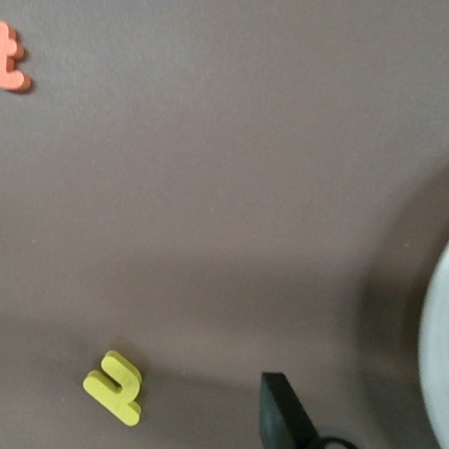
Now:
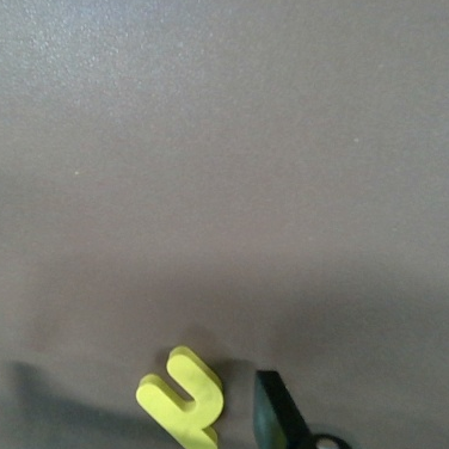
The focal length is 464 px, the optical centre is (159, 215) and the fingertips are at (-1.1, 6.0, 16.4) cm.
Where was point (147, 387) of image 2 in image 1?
[90, 379]
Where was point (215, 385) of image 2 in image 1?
[133, 374]
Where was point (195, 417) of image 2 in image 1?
[122, 396]
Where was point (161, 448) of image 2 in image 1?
[103, 419]
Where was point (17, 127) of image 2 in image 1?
out of view
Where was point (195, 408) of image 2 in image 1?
[122, 391]
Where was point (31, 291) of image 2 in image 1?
[8, 321]
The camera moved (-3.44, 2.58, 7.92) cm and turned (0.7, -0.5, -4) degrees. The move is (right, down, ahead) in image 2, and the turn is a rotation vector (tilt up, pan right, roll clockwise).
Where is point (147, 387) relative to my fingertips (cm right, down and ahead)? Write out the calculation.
Match in image 1: (90, 379)
Lens distortion: small
With the camera's turn undone = (90, 379) rotated by (-0.7, 0.5, 4) degrees = (82, 380)
Parallax in x = 82 - 147 = -65 px
Pixels from centre = 82 - 159 = -77 px
Depth = (focal length * move right - pixels from centre * move ahead) / parallax = (464 * (-3.44) - (-77) * 7.92) / (-65) = (-1596.16 - (-609.84)) / (-65) = -986.32 / (-65) = 15.2 cm
Right of the camera = (x - centre x) * depth / focal length = (147 - 159) * 15.2 / 464 = -0.4 cm
Down from the camera = (y - centre y) * depth / focal length = (387 - 215) * 15.2 / 464 = 5.6 cm
From the fingertips = (right, down, depth) - fingertips = (-0.4, 5.6, 15.2) - (-1.1, 6.0, 16.4) = (0.7, -0.4, -1.2) cm
Between the fingers? yes
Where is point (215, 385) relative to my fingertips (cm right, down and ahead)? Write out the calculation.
Match in image 1: (133, 374)
Lens distortion: small
With the camera's turn undone = (133, 374) rotated by (-0.7, 0.5, 4) degrees = (126, 378)
Parallax in x = 126 - 215 = -89 px
Pixels from centre = 126 - 159 = -33 px
Depth = (focal length * move right - pixels from centre * move ahead) / parallax = (464 * (-3.44) - (-33) * 7.92) / (-89) = (-1596.16 - (-261.36)) / (-89) = -1334.8 / (-89) = 15.0 cm
Right of the camera = (x - centre x) * depth / focal length = (215 - 159) * 15.0 / 464 = 1.8 cm
Down from the camera = (y - centre y) * depth / focal length = (385 - 215) * 15.0 / 464 = 5.5 cm
From the fingertips = (right, down, depth) - fingertips = (1.8, 5.5, 15.0) - (-1.1, 6.0, 16.4) = (2.9, -0.5, -1.4) cm
Between the fingers? maybe
